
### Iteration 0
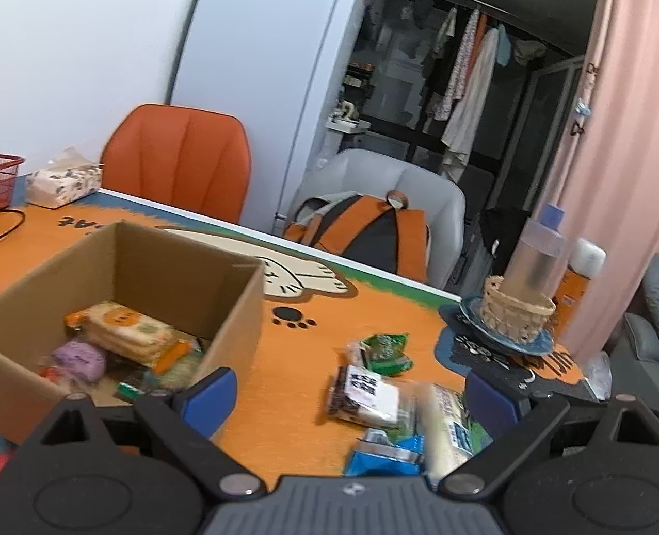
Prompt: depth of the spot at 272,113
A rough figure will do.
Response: 1162 mm.

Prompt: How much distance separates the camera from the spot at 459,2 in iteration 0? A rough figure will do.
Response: 2245 mm.

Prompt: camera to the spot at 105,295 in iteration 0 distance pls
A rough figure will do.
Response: 328 mm.


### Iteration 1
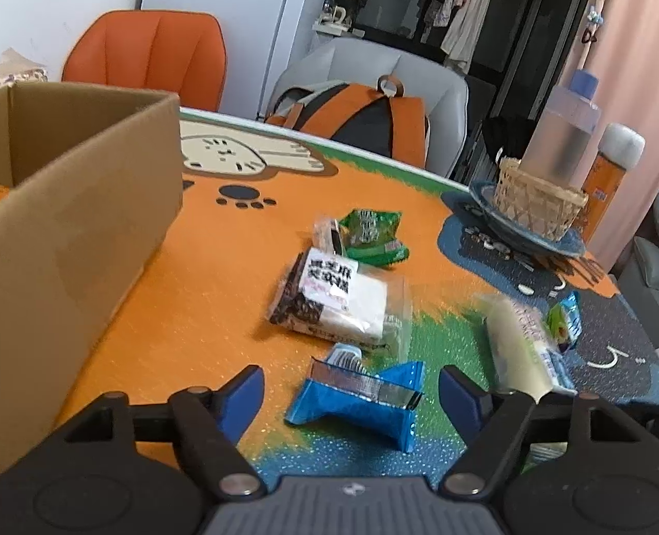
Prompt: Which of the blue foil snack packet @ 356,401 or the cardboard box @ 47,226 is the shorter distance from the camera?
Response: The cardboard box.

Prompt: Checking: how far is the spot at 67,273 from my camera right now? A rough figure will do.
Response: 118 mm.

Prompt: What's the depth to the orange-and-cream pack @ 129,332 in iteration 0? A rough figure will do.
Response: 262 mm.

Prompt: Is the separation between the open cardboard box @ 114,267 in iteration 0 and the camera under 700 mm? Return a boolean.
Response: True

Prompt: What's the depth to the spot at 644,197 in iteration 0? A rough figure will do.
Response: 1417 mm.

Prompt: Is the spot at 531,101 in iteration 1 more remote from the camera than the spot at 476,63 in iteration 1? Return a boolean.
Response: False

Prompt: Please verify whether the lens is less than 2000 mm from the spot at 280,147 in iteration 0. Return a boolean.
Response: True

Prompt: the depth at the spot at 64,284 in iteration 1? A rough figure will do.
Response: 116 mm.

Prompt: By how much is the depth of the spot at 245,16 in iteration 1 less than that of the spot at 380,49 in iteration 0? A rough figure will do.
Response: 2156 mm.

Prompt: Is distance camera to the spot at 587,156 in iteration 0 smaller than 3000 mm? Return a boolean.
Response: True

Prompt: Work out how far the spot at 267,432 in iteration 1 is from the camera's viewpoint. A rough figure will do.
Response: 159 mm.

